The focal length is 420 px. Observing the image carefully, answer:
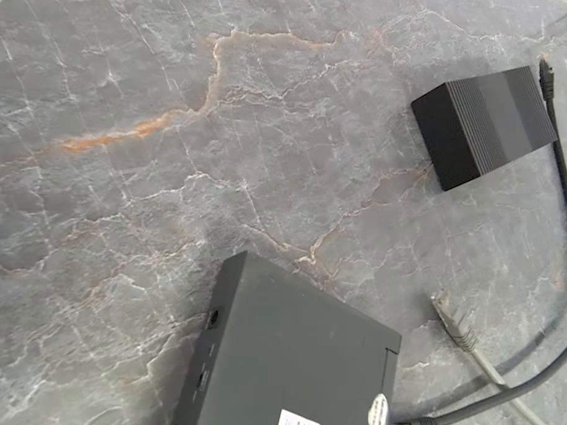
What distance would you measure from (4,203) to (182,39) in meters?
0.12

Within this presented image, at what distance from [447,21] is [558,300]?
0.24m

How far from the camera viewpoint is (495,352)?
309mm

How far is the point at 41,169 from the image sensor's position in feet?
0.54

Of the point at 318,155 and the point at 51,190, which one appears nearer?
the point at 51,190

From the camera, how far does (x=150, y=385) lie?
0.17 m

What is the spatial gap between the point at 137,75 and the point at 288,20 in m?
0.11

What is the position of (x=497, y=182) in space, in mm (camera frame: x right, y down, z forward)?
(176, -21, 372)

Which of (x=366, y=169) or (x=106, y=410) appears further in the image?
(x=366, y=169)

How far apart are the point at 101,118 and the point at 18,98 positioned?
0.03 meters

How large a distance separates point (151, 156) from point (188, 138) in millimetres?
22

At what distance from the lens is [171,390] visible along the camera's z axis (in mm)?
170

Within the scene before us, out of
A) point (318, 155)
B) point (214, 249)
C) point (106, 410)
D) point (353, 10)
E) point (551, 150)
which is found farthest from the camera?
point (551, 150)

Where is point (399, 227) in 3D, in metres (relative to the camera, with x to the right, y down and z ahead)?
(0.075, 0.011, 0.284)

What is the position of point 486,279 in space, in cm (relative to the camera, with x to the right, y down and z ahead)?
(14.9, 4.9, 32.5)

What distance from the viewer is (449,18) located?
0.39 metres

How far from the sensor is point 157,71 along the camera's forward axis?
21.0cm

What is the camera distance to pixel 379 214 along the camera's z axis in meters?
0.28

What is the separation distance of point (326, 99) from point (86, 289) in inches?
7.16

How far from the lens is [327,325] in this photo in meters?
0.20

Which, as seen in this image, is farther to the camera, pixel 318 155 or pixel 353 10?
pixel 353 10

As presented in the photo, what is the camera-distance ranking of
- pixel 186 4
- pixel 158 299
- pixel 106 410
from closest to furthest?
pixel 106 410 < pixel 158 299 < pixel 186 4

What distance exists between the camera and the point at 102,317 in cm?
16.2
